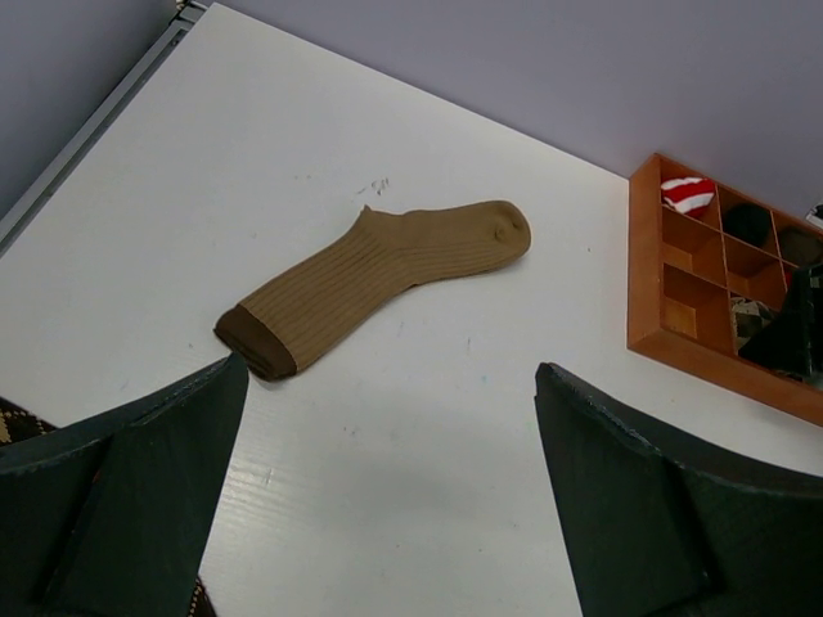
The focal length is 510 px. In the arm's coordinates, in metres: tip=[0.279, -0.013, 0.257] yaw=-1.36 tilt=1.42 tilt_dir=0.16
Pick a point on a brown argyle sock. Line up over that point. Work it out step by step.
Brown argyle sock: pixel (21, 424)
Going straight down, the gripper lands at: (290, 505)
Offset right in the image ≈ -0.178 m
Offset up in the image ≈ 0.037 m
Image right, in the arm's axes = (cos(yaw), sin(yaw)) = (cos(-1.36), sin(-1.36)) = (0.209, -0.978)
Image up, in the arm's axes = (-sin(yaw), cos(yaw)) = (0.978, 0.209)
Move = offset right × image right + offset up × image up = -0.178 × (0.209, -0.978) + 0.037 × (0.978, 0.209) = (-0.001, 0.182) m
Goal = tip + move = (0.279, -0.013) + (-0.001, 0.182) = (0.278, 0.169) m
Distance to move = √((-0.001)² + 0.182²) = 0.182 m
Lined up before the move (within 0.02 m)? 0.182 ≥ 0.02, so no
